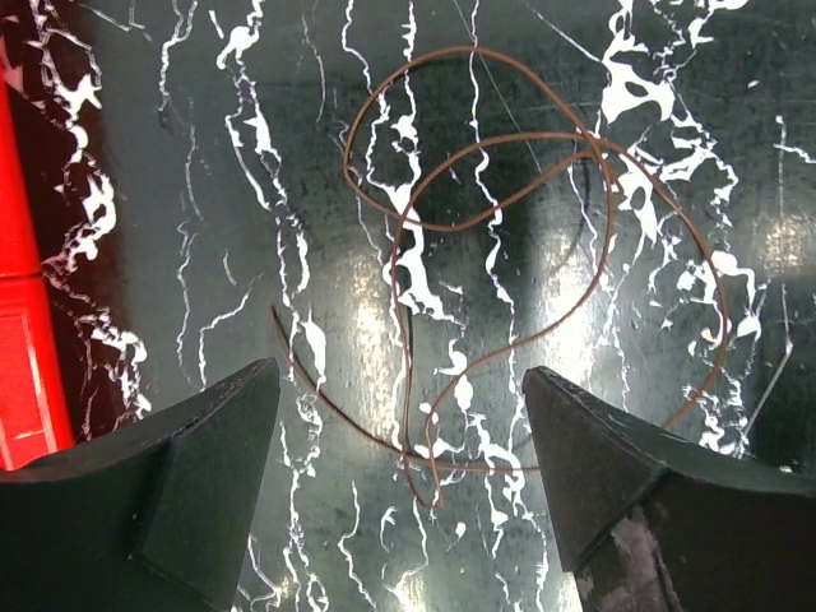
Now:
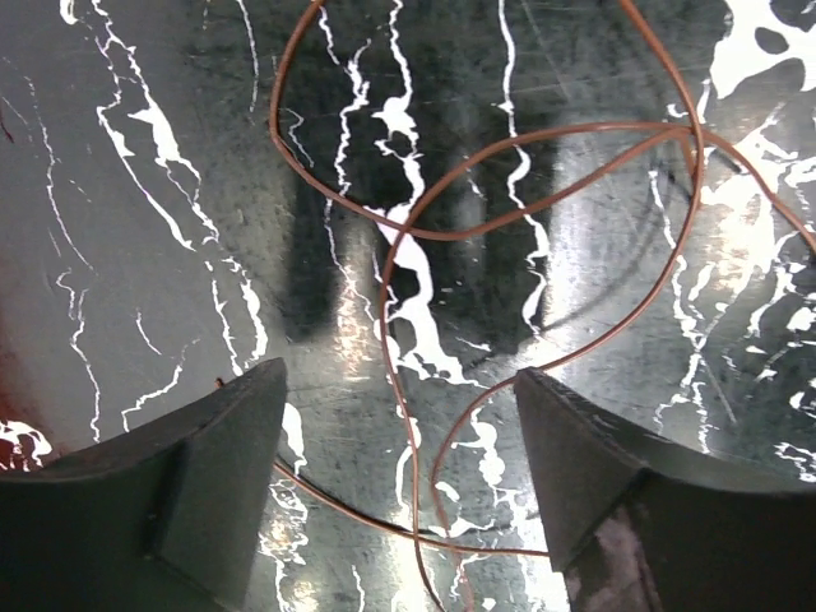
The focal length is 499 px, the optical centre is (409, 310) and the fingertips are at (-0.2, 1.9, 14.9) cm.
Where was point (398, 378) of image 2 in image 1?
[397, 312]
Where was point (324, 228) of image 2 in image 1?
[355, 198]
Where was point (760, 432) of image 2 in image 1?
[668, 375]
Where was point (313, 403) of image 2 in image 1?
[335, 329]
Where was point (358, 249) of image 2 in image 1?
[376, 213]
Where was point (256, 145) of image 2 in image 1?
[318, 142]
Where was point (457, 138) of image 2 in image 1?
[442, 142]
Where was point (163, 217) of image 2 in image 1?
[254, 187]
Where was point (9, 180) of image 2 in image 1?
[164, 159]
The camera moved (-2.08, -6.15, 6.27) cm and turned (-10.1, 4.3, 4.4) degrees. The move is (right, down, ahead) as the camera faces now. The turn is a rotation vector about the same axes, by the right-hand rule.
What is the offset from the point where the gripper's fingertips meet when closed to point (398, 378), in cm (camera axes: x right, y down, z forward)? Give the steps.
In image 1: (397, 312)
Lens distortion: small
With the camera's turn undone = (397, 312) rotated by (10.1, -4.3, -4.4) degrees = (356, 225)
Shift in y = 225 − 378 = -153 px
Pixels from centre = 225 − 310 = -85 px
Depth = (focal length × move down − pixels from centre × move ahead) ÷ shift = (499 × (-6.15) − (-85) × 6.27) ÷ (-153) = (-3068.85 − (-532.95)) ÷ (-153) = -2535.9 ÷ (-153) = 16.6 cm
Right of the camera = (x − centre x) × depth ÷ focal length = (398 − 409) × 16.6 ÷ 499 = -0.4 cm
Down from the camera = (y − centre y) × depth ÷ focal length = (378 − 310) × 16.6 ÷ 499 = 2.3 cm
From the fingertips = (right, down, depth) − fingertips = (-0.4, 2.3, 16.6) − (-0.2, 1.9, 14.9) = (-0.2, 0.4, 1.7) cm
Between the fingers? maybe
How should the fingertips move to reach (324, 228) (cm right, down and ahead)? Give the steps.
In image 1: (355, 198)
Lens distortion: small
With the camera's turn undone = (355, 198) rotated by (10.1, -4.3, -4.4) degrees = (300, 105)
Shift in y = 105 − 228 = -123 px
Pixels from centre = 105 − 310 = -205 px
Depth = (focal length × move down − pixels from centre × move ahead) ÷ shift = (499 × (-6.15) − (-205) × 6.27) ÷ (-123) = (-3068.85 − (-1285.35)) ÷ (-123) = -1783.5 ÷ (-123) = 14.5 cm
Right of the camera = (x − centre x) × depth ÷ focal length = (324 − 409) × 14.5 ÷ 499 = -2.5 cm
Down from the camera = (y − centre y) × depth ÷ focal length = (228 − 310) × 14.5 ÷ 499 = -2.4 cm
From the fingertips = (right, down, depth) − fingertips = (-2.5, -2.4, 14.5) − (-0.2, 1.9, 14.9) = (-2.3, -4.3, -0.4) cm
Between the fingers? no
